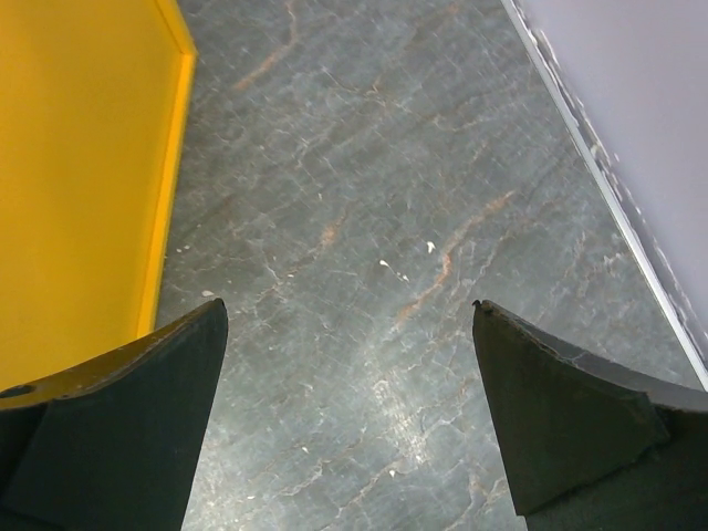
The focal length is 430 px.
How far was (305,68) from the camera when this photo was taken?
1.377ft

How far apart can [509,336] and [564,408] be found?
3.1 cm

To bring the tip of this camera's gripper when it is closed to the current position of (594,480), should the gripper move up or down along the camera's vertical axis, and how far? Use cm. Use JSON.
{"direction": "down", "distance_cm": 2.1}

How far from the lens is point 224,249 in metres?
0.390

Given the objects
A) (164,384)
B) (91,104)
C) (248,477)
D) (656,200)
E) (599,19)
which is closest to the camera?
(164,384)

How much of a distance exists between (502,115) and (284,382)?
13.12 inches

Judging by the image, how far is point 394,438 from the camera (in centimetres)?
38.0

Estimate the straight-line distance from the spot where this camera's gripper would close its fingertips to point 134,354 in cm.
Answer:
7.1

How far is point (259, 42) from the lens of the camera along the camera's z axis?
41.9 centimetres

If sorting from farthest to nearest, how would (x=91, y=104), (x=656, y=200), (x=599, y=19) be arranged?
(x=656, y=200) → (x=599, y=19) → (x=91, y=104)

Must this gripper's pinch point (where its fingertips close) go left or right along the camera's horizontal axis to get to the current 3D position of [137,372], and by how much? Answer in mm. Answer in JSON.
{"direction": "left", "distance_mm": 43}

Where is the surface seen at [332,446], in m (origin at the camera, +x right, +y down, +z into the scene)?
(-0.019, 0.157, 0.375)

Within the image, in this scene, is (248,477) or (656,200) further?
(656,200)

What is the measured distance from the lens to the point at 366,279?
1.304ft

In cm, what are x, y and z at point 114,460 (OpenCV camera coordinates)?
(-4.5, 3.7, 8.1)

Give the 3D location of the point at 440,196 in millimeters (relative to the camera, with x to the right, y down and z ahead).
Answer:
(83, -67, 415)

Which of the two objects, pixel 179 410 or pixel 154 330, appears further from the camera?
pixel 154 330

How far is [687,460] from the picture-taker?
0.055m

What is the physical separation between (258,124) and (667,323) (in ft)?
1.444

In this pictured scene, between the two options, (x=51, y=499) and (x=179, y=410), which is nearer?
(x=51, y=499)

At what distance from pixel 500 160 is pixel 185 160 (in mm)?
302

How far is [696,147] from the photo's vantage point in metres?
0.374

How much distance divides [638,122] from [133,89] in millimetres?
446

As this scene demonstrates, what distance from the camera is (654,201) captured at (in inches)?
17.26

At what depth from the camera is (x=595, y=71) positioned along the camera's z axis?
0.433m

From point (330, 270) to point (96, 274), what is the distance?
187 millimetres

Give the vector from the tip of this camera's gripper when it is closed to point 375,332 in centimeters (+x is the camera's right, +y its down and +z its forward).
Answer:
(2.2, 4.3, 24.2)
